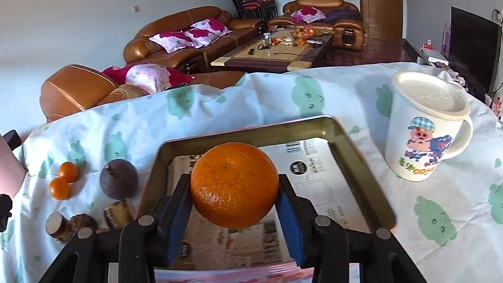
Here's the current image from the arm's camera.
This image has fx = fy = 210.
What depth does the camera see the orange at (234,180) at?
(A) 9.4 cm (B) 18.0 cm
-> (A)
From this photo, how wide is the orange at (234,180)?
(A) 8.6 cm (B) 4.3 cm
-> (B)
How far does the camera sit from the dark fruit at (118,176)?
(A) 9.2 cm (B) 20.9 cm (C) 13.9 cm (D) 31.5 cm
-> (B)
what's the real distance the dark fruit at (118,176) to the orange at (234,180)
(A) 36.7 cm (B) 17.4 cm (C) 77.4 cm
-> (B)
